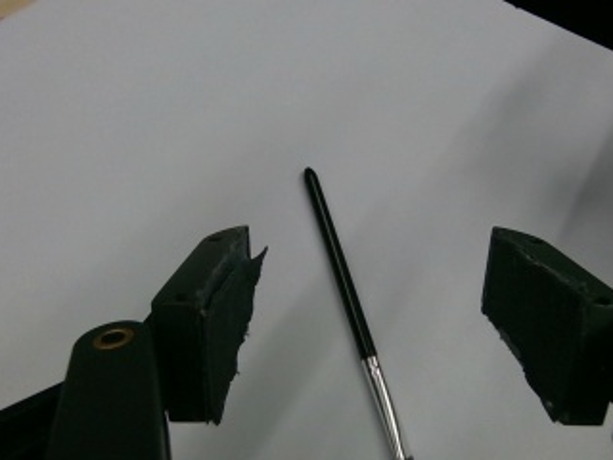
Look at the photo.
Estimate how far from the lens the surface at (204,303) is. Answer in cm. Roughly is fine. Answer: 7
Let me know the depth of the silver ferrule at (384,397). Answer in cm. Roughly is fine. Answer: 18
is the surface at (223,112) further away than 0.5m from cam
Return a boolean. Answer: false
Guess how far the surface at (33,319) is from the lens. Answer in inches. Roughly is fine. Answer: 7
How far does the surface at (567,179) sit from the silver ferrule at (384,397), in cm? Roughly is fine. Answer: 17
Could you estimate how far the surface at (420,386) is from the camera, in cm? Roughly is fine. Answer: 18
